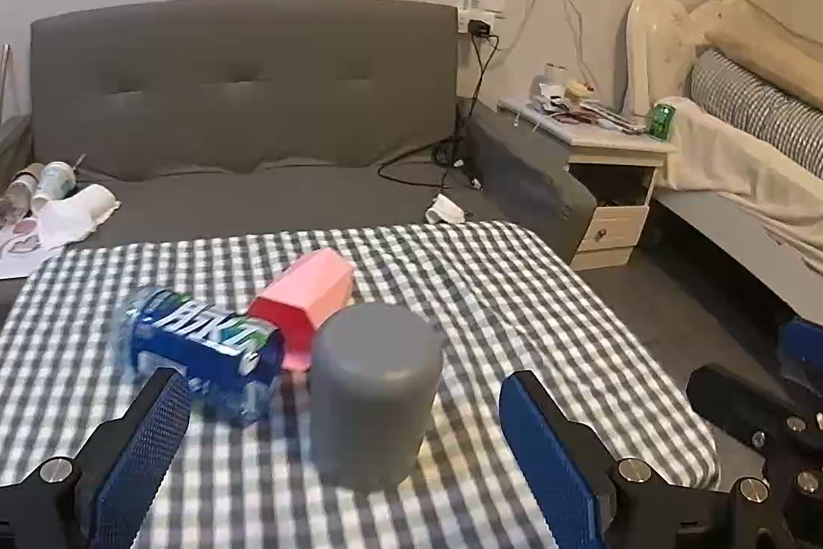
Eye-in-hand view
The grey cup: how wide (centimeters)? Just the number.
Answer: 6.5
Check which of the grey cup and the grey sofa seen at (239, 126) is farther from the camera.
Answer: grey sofa
So how far away from us is the checked-cloth table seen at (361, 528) in this picture (centimeters)? Just the number.
Answer: 23.8
Nearer to camera: the tabletop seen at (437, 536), or the cluttered nightstand?
Answer: tabletop
